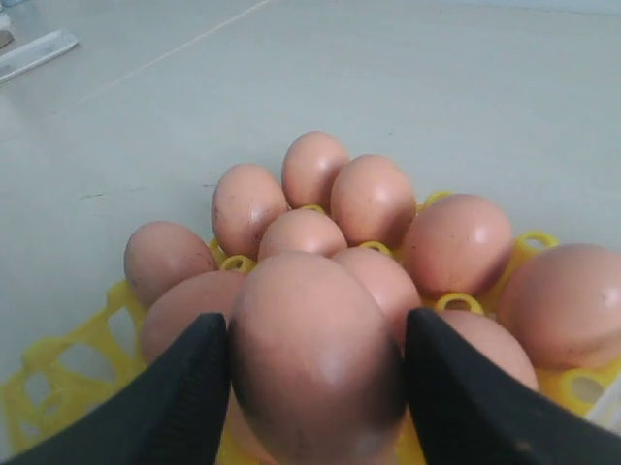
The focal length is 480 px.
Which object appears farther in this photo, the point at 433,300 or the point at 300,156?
the point at 300,156

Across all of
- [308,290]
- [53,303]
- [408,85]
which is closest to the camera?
[308,290]

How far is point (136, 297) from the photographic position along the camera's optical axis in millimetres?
236

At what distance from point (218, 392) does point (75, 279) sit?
0.938 ft

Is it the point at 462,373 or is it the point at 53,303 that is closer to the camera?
the point at 462,373

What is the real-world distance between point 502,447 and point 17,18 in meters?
1.590

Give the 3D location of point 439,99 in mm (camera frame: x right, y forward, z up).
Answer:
(107, 394, 94)

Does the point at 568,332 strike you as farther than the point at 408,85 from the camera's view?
No

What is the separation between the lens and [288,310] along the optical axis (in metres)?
0.107

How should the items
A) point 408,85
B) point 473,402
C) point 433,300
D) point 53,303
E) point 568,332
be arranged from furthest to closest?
point 408,85 > point 53,303 > point 433,300 > point 568,332 > point 473,402

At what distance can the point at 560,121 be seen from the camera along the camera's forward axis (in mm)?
328

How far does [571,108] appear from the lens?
1.100ft

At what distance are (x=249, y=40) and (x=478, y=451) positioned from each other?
0.636 m

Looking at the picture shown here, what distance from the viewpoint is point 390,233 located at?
22.2 cm

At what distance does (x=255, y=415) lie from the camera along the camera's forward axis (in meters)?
0.107

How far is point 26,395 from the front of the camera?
0.817 feet

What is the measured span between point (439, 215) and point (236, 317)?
10.4 cm

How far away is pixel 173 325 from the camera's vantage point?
0.600 ft

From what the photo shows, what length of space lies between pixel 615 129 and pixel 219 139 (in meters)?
0.316

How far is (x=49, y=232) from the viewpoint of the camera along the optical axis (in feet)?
1.355

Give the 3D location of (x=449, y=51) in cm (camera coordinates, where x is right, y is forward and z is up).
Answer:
(13.2, 45.1, 15.2)

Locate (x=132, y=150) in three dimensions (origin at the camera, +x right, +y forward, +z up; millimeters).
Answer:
(-179, 488, 65)

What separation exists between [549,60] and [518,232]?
0.199 metres
